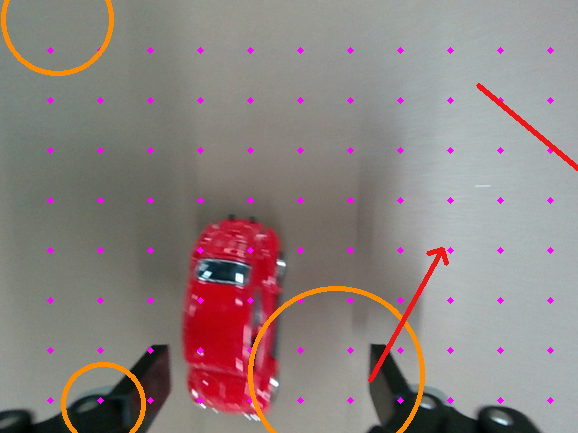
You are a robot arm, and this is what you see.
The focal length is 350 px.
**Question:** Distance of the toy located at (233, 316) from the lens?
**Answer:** 15.4 centimeters

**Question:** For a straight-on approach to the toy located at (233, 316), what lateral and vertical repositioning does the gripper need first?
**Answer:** left by 1.5 centimeters, up by 2.0 centimeters

